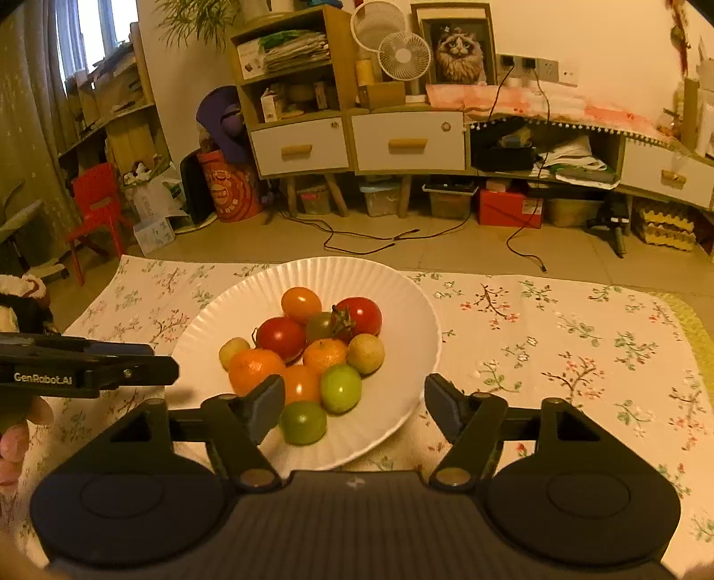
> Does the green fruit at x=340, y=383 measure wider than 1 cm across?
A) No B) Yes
B)
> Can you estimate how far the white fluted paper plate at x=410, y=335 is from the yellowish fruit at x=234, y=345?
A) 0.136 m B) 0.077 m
A)
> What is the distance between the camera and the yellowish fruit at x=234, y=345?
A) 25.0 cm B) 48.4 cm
A)
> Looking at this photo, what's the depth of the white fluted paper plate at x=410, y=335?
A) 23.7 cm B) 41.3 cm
A)
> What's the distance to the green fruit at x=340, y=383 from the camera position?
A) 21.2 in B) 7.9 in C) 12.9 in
B)
